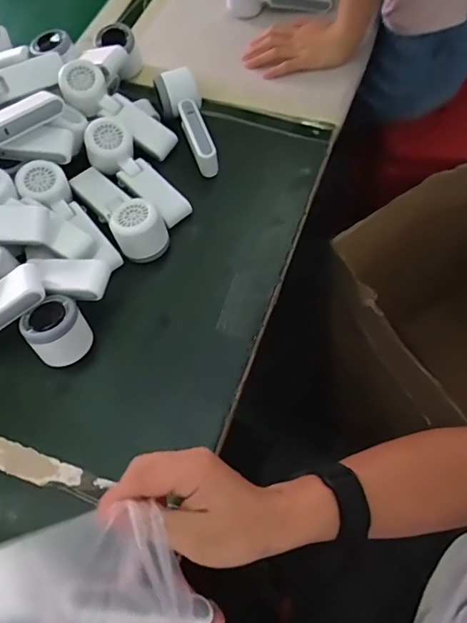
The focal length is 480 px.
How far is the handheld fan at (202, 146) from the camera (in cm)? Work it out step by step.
Endpoints: (171, 70), (205, 177)
Physical size: about 14.7 cm
Size in the image = sqrt((205 - 171)^2 + (177 - 70)^2) = 112 px
Depth = focal length * physical size / size in the image = 480 * 14.7 / 112 = 63.0 cm
